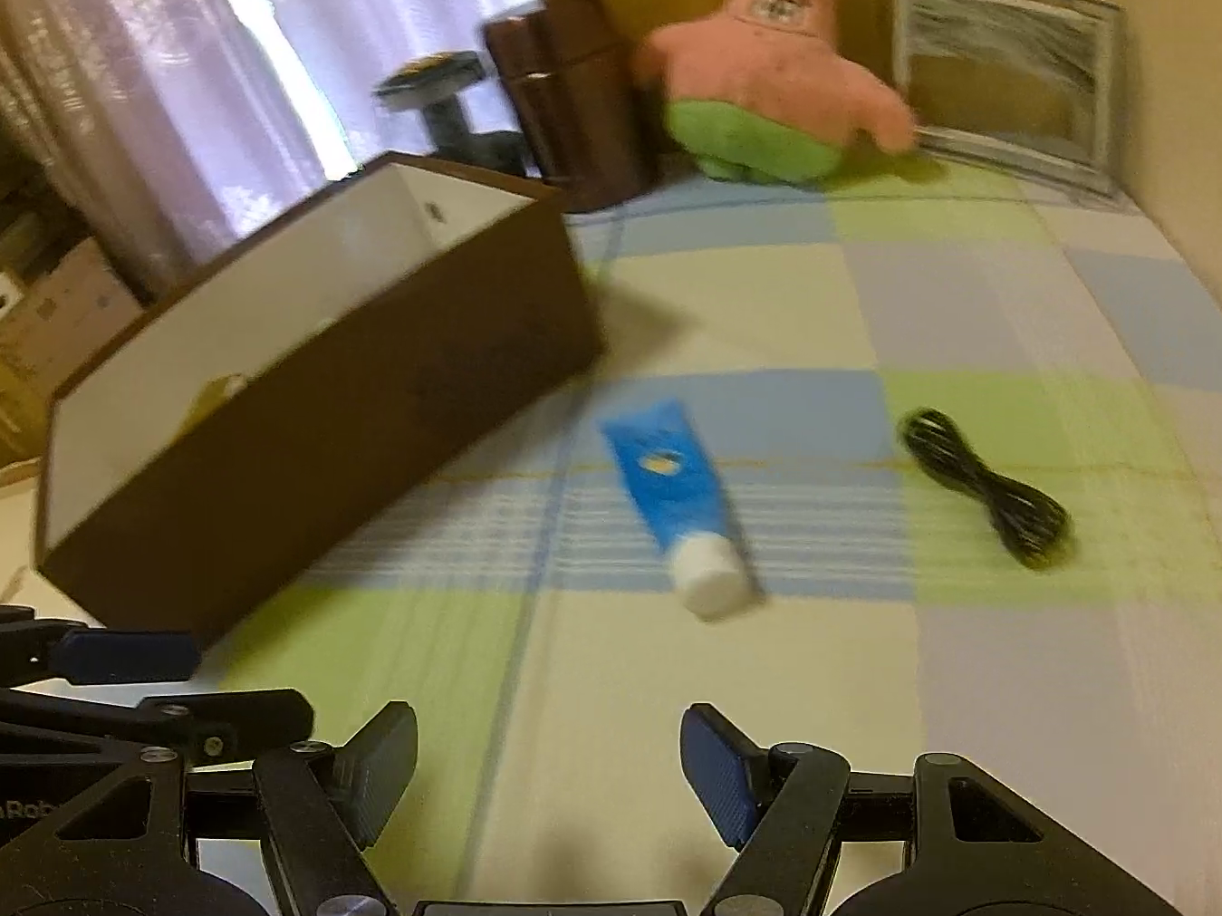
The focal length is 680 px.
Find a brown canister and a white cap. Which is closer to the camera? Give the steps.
Brown canister: pixel (570, 100), depth ≈ 45.8 cm
White cap: pixel (709, 575), depth ≈ 26.0 cm
Depths: 26.0 < 45.8
Closer to the camera: white cap
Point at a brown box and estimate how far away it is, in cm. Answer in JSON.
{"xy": [334, 434], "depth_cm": 33.4}
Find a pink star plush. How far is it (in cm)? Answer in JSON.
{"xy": [768, 91], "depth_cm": 39.2}
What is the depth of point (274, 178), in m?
1.475
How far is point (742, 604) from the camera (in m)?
0.277
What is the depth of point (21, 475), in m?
1.361
